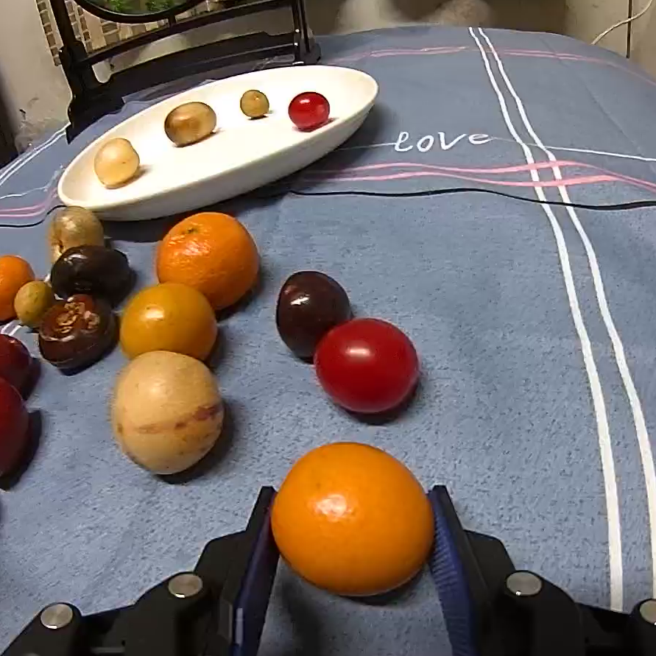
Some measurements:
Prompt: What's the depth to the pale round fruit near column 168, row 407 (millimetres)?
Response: 122

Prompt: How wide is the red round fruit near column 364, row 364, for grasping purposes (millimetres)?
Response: 32

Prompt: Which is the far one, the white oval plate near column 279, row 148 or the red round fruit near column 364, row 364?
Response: white oval plate

